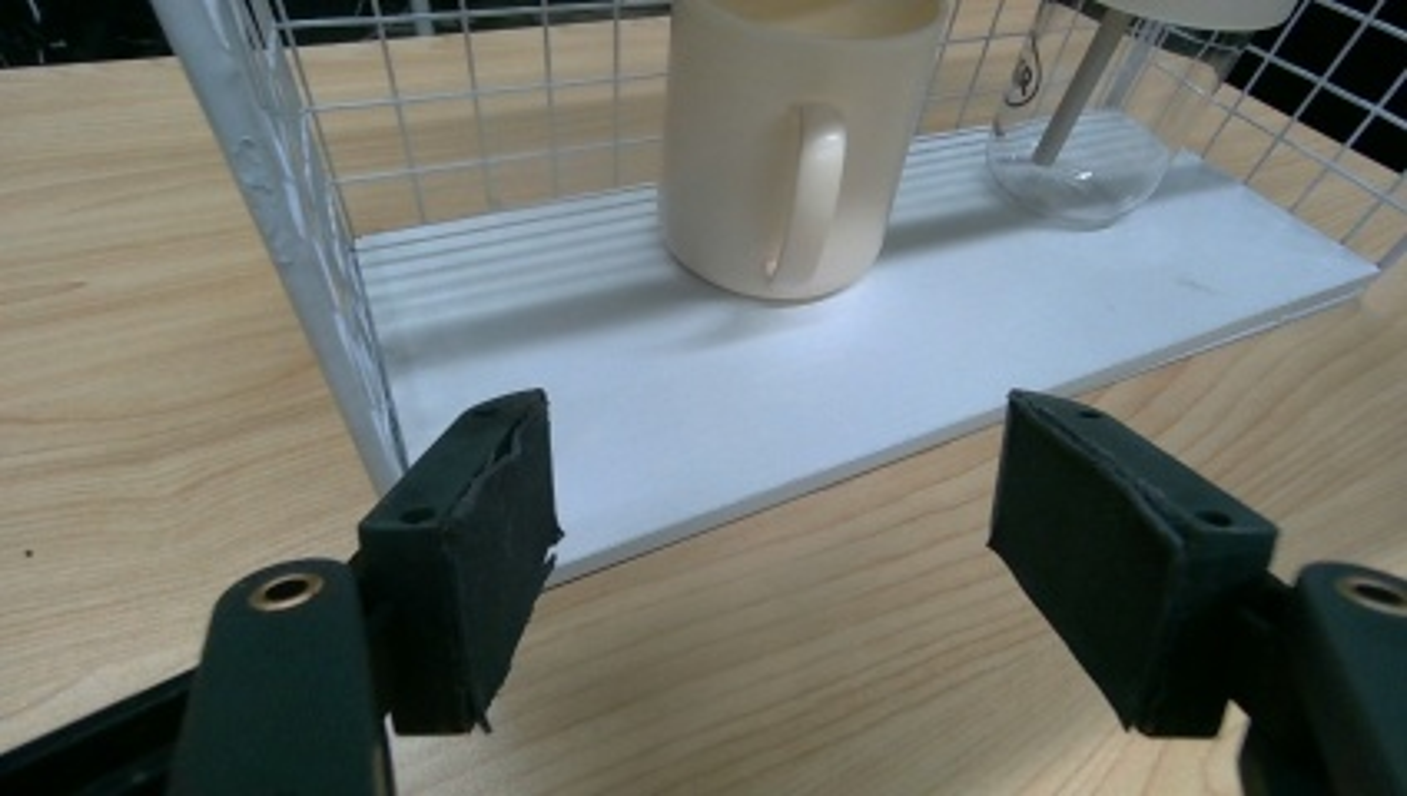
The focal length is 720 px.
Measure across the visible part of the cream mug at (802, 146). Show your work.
Real size ≈ 7.6 cm
Endpoints: (665, 137), (906, 154)
Size in pixels = sqrt((906 - 665)^2 + (154 - 137)^2) = 242 px
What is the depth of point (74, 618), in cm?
17.6
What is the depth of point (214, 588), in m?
0.18
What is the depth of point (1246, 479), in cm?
24.2
